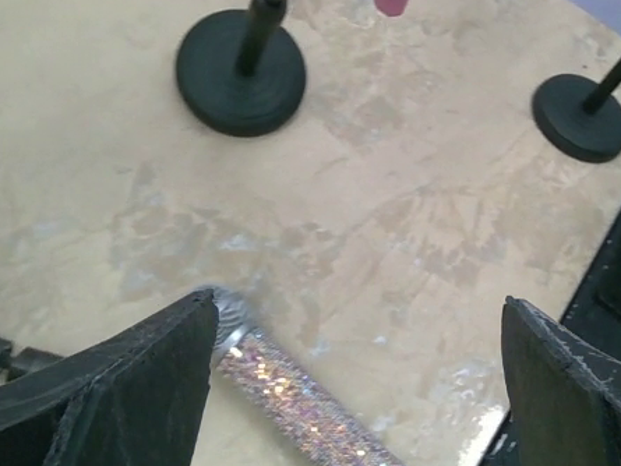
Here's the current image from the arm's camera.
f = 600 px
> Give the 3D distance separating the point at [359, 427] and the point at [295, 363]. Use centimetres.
The point at [359, 427] and the point at [295, 363] are 5.9 cm apart.
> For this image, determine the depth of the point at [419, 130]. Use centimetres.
In camera coordinates, the point at [419, 130] has a depth of 55.5 cm.
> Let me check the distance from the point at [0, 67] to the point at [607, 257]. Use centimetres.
The point at [0, 67] and the point at [607, 257] sit about 53.9 cm from each other.
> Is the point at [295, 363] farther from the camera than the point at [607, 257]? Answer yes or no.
no
